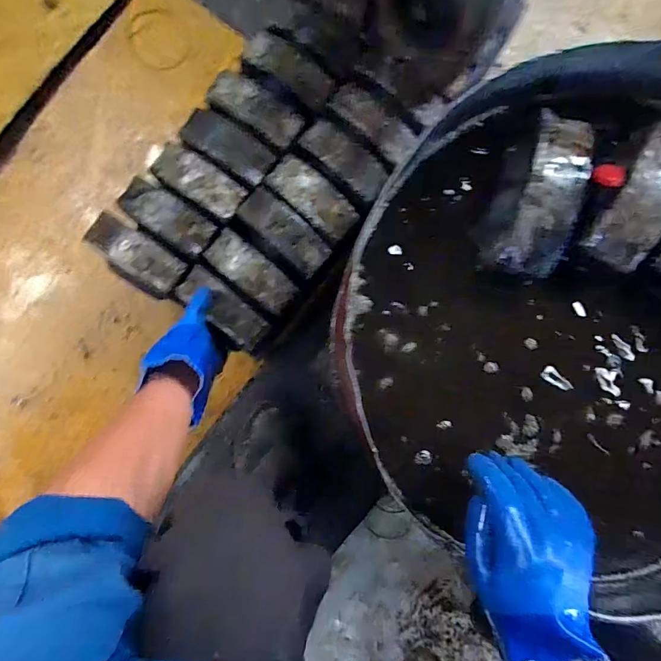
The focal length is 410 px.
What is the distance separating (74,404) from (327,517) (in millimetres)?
554

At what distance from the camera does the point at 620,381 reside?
485mm

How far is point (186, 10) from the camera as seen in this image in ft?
2.87

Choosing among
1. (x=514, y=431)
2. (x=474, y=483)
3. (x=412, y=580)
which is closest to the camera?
(x=474, y=483)

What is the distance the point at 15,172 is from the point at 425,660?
4.208ft

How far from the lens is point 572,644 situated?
12.41 inches

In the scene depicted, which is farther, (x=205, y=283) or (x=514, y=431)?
(x=205, y=283)

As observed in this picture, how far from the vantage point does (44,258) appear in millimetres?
850

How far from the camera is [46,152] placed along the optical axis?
87.4cm

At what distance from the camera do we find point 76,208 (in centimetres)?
86.0

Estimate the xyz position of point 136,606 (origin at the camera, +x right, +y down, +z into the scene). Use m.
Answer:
(-0.133, 0.190, 0.261)

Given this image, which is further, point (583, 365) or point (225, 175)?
point (225, 175)

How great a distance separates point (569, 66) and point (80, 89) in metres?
0.88

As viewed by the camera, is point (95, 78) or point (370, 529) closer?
point (370, 529)

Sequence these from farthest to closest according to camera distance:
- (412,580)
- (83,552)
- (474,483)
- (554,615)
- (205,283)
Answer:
(412,580) → (205,283) → (474,483) → (554,615) → (83,552)

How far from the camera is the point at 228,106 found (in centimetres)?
69.4

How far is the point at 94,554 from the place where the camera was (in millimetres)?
276

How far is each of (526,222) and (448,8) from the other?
32.2 cm

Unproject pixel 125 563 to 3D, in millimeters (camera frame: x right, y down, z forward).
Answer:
(-148, 169, 276)

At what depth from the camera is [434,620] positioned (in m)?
0.75

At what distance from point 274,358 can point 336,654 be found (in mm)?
576

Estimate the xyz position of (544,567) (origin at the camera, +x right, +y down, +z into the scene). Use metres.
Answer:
(0.180, 0.201, 0.328)

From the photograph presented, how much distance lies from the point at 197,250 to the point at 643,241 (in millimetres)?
588
